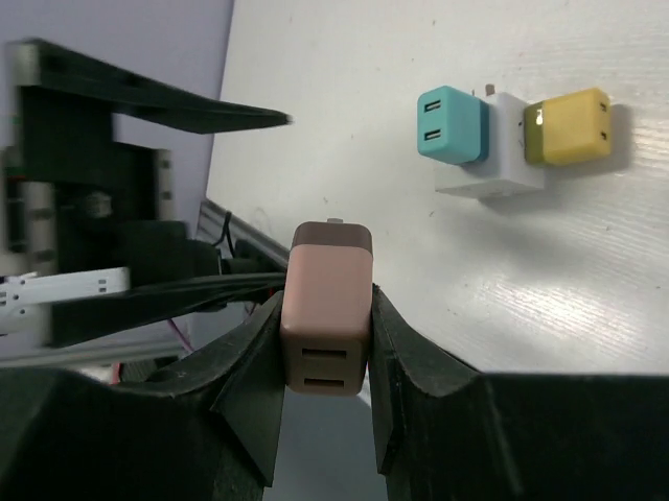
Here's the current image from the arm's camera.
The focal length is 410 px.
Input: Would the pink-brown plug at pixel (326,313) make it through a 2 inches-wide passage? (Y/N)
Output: Y
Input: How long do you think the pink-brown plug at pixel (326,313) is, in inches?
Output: 2.2 inches
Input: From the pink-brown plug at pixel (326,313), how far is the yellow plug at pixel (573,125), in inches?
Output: 8.6 inches
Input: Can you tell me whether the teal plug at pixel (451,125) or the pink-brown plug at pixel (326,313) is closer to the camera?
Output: the pink-brown plug
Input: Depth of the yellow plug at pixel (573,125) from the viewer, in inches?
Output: 9.9 inches
